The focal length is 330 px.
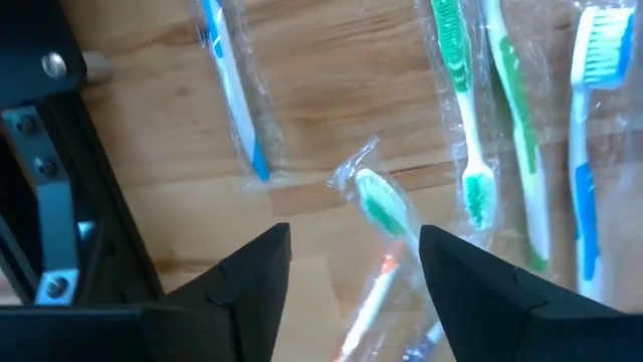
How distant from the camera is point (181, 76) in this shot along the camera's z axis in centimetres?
15.5

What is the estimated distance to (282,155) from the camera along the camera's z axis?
0.165 metres

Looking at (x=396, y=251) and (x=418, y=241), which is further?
(x=396, y=251)

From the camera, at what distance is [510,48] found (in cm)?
13.6

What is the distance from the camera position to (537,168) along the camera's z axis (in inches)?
5.91

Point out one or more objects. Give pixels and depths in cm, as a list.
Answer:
- green-headed toothbrush (381, 204): 13.6 cm

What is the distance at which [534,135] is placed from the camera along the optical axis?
0.149 m

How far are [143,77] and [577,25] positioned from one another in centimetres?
19.4

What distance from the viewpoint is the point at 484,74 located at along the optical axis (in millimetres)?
141

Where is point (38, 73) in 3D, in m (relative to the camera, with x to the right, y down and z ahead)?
(-0.121, -0.047, 0.137)

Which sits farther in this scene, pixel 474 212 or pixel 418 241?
pixel 474 212

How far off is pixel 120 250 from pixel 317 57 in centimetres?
14.6

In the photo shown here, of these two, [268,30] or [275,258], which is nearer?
[275,258]

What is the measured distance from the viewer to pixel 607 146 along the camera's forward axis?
0.491 feet

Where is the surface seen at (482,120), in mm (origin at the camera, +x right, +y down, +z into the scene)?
(72, -29, 146)

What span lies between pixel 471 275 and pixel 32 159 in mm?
186

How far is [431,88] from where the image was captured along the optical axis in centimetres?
14.7

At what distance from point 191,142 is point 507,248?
175 millimetres
